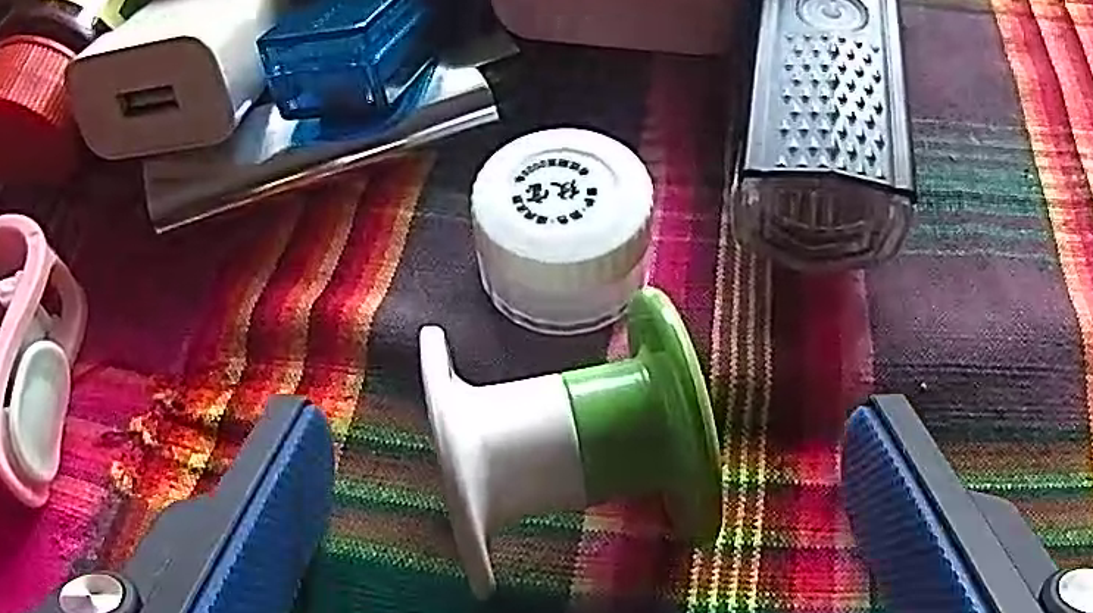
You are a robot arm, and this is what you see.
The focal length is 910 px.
1. Sweeping across the picture rightward, which of the white jar at x=565, y=224 or the white charger at x=175, y=84 gets touched last?
The white jar
2. If a radar at the camera scanned the scene, which of the red-capped bottle at x=43, y=63 or the green-white spool at x=570, y=438 would give the shorter echo delay?
The green-white spool
3. If someone pokes the left side of the green-white spool at x=570, y=438 from the camera's perspective, does it slide farther or closer with respect to the red-capped bottle at x=43, y=63?
Farther
4. If I flick the blue case at x=350, y=40 sideways toward whichever left-or-right border of the image is farthest, does it go right or left?
Right
5. To tow the blue case at x=350, y=40 toward the nearer side edge of the picture, do you pull it right?
No
6. Looking from the bottom of the picture upward, is the white jar at x=565, y=224 seen later than the white charger at x=175, y=84?
No
